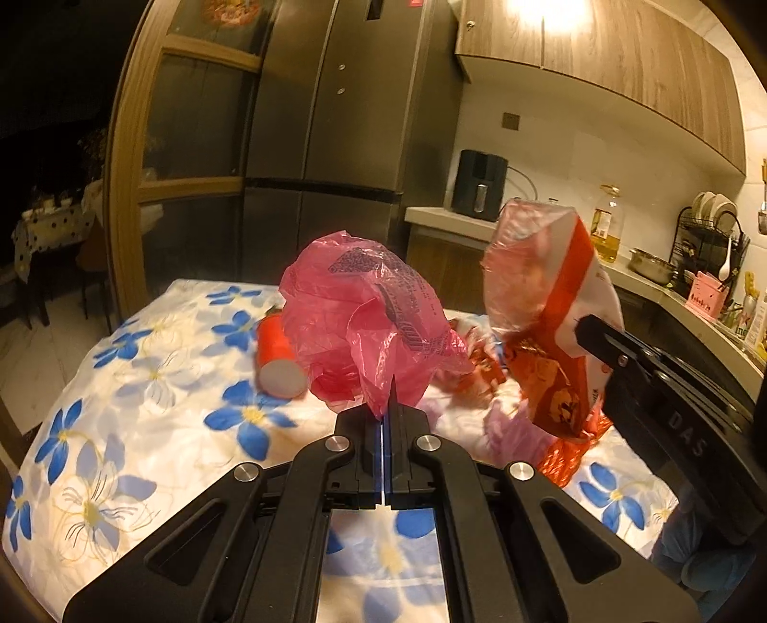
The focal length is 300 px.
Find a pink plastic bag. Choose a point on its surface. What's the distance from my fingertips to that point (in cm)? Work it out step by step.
Where the fingertips would meet: pixel (380, 391), depth ≈ 13.1 cm
Pink plastic bag: pixel (363, 318), depth ≈ 10.2 cm
Forward = object depth - fingertip depth = 10.2 - 13.1 = -2.9 cm
Right of the fingertips ≈ -0.6 cm
Down from the fingertips ≈ -3.3 cm
Distance = √(forward² + right² + down²) = √((-2.9)² + (-0.6)² + (-3.3)²) = 4.4 cm
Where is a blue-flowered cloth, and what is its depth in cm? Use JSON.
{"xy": [161, 409], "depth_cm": 21.8}
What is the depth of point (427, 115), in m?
0.884
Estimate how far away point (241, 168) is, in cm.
111.7
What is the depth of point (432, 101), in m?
0.878
